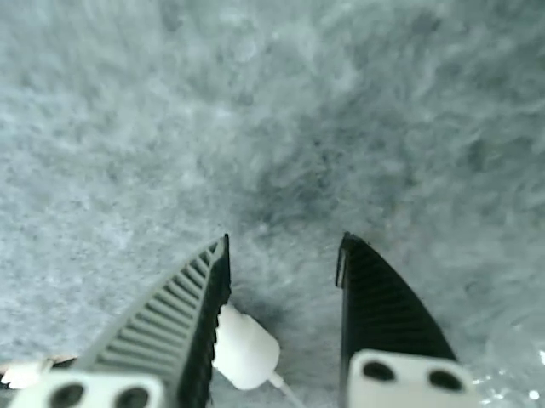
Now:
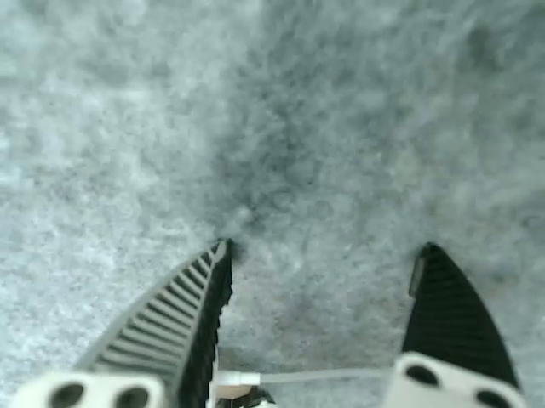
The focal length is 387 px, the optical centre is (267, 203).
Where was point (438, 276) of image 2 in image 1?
on the gripper
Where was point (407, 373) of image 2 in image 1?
on the gripper
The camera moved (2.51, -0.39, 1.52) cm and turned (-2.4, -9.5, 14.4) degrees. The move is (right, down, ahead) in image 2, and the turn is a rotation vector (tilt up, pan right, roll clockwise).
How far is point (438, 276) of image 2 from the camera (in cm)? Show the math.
In image 1: it moves with the camera, so can't triangulate
Estimated depth ≈ 10.4 cm
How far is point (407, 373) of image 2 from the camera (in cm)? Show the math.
In image 1: it moves with the camera, so can't triangulate
Estimated depth ≈ 7.5 cm
